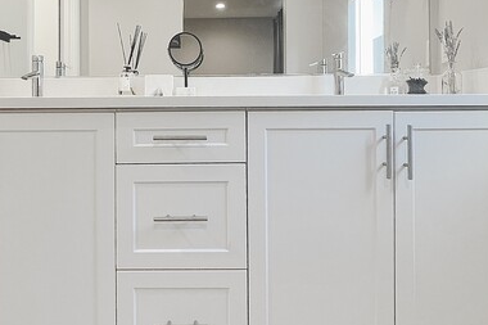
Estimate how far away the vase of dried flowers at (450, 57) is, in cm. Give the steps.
Endpoints: (449, 20), (444, 92)
True span ~ 26.7 cm
Span in the image = sqrt((449 - 444)**2 + (92 - 20)**2) = 72 px
Focal length ~ 540 px
Depth = focal length * true span / span in the image = 540 * 26.7 / 72 = 200.2 cm
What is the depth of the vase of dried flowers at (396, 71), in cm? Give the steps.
Endpoints: (395, 42), (395, 94)
True span ~ 20.8 cm
Span in the image = 94 - 42 = 52 px
Depth = focal length * true span / span in the image = 540 * 20.8 / 52 = 216.0 cm
